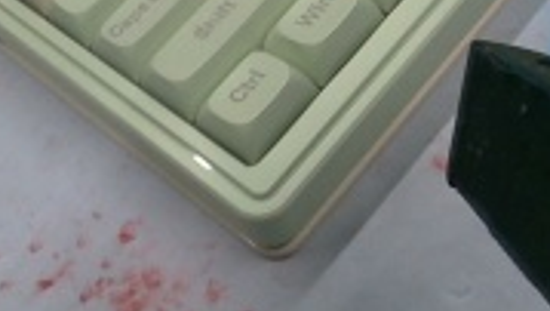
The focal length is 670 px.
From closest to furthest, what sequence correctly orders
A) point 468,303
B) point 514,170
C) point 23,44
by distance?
point 514,170, point 468,303, point 23,44

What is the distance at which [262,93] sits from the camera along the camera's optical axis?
14.2 centimetres

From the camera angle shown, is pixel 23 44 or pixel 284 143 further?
pixel 23 44

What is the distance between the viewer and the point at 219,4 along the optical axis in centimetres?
15.5

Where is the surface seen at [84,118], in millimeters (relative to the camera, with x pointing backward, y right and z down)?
(-186, -55, -11)

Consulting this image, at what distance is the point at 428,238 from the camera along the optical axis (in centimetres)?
15.0

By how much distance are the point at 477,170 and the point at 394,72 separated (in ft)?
0.154

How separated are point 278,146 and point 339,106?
0.052 ft

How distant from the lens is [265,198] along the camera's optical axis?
14.0cm

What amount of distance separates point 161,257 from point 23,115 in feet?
0.223

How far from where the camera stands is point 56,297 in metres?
0.161

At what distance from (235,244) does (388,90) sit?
5.0 centimetres

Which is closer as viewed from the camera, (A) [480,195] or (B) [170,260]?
(A) [480,195]

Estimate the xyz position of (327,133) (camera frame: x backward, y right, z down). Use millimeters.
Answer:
(-144, 11, -5)

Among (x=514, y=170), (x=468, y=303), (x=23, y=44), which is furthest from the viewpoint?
(x=23, y=44)

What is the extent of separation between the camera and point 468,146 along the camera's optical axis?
10.8 cm

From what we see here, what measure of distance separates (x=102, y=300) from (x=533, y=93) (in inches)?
4.30

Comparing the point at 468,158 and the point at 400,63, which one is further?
the point at 400,63

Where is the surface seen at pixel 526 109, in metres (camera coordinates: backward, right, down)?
(-0.094, 0.033, -0.006)

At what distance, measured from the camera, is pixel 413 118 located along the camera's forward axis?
0.163 meters

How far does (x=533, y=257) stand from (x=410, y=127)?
0.070 meters

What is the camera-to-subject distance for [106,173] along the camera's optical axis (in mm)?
176

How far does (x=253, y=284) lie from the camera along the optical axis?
0.503ft
